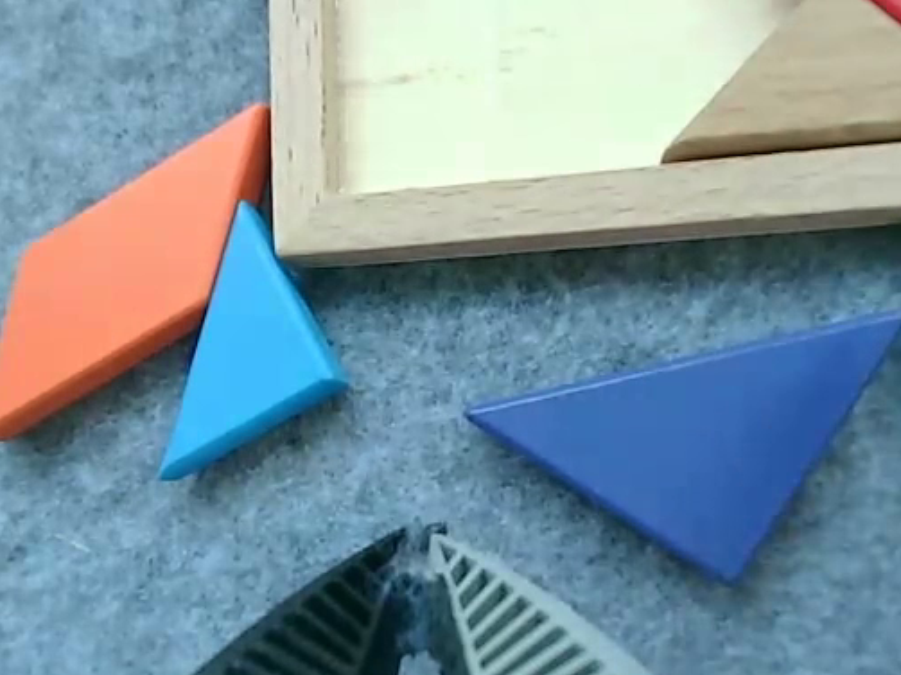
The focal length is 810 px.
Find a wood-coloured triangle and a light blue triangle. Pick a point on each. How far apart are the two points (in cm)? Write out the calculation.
Wood-coloured triangle: pixel (817, 97), depth: about 12.0 cm
Light blue triangle: pixel (252, 350), depth: about 13.2 cm
Gap across the image: about 9.3 cm
Depth gap = 13.2 - 12.0 = 1.2 cm
Distance = sqrt(gap across the image^2 + depth gap^2) = sqrt(9.3^2 + 1.2^2) = 9.4 cm
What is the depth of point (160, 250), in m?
0.136
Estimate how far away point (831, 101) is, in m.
0.119
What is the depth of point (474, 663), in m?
0.093
